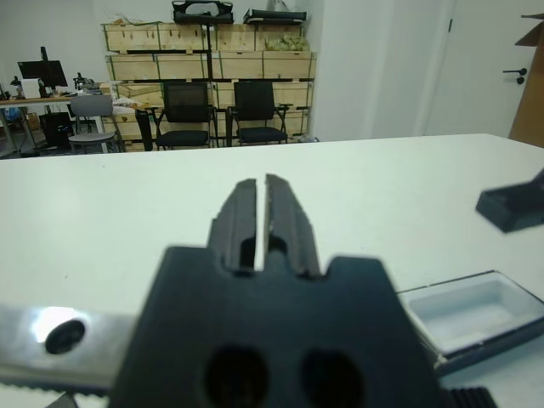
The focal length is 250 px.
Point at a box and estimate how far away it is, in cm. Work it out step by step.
Pixel: (472, 310)
Opposite edges: (462, 279), (493, 354)
Span in the image = √((493 − 462)² + (354 − 279)²) = 81 px
Real span ≈ 5.5 cm
Depth = focal length × real span ÷ span in the image = 250 × 5.5 ÷ 81 = 17.0 cm
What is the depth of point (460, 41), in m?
2.296
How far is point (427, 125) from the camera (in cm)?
274.7
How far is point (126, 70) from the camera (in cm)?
253.6
